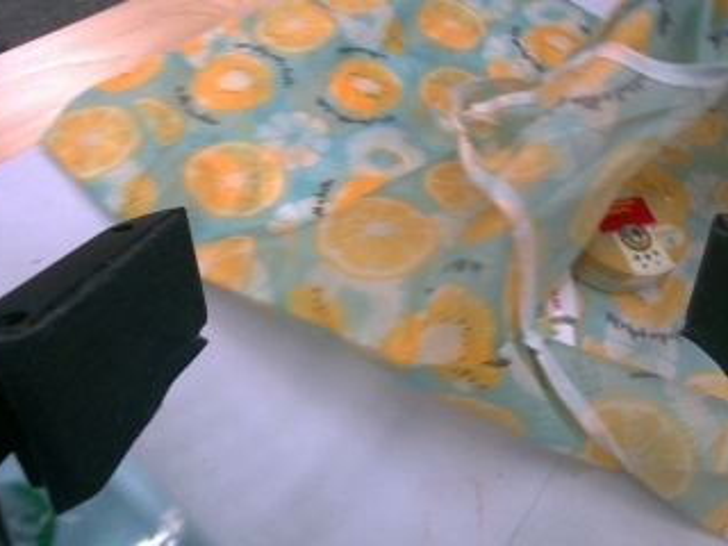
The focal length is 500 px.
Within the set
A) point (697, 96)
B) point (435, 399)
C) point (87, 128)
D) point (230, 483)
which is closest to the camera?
point (697, 96)

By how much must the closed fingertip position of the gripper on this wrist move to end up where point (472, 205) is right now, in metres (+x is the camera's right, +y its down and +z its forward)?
(0.029, -0.023, 0.092)

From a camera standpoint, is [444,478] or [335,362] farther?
[335,362]

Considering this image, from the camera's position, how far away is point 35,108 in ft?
1.021

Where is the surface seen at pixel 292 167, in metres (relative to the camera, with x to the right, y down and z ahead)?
(-0.039, -0.059, 0.279)

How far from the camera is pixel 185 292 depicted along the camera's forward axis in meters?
0.082

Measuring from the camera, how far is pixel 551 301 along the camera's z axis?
0.227 meters

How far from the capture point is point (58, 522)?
0.189 m

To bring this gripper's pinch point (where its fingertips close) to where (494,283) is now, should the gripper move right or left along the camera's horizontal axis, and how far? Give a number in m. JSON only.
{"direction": "right", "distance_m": 0.032}

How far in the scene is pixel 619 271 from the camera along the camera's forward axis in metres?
0.238

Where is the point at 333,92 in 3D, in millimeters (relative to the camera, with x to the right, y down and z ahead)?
(-18, -112, 308)

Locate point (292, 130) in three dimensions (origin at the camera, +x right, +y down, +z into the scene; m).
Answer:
(-0.041, -0.082, 0.290)

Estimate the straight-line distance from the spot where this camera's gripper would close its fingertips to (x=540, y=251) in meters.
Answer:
0.086

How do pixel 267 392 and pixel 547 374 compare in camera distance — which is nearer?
pixel 547 374

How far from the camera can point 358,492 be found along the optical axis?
0.202m

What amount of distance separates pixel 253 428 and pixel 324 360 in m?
0.041

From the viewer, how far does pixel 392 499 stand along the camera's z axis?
202mm

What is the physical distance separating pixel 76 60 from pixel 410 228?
26.9 centimetres

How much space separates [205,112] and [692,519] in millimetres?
320

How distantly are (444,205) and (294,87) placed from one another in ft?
0.492

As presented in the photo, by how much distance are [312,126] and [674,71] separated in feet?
0.624

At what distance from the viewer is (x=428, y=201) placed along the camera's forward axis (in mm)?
211

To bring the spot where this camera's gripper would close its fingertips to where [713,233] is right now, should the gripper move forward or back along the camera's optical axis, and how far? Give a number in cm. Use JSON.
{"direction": "back", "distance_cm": 3.6}

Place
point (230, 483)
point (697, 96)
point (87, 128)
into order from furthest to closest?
point (87, 128), point (230, 483), point (697, 96)

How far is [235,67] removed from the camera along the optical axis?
1.001ft

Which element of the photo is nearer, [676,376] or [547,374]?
[547,374]

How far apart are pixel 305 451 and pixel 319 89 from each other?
8.33 inches
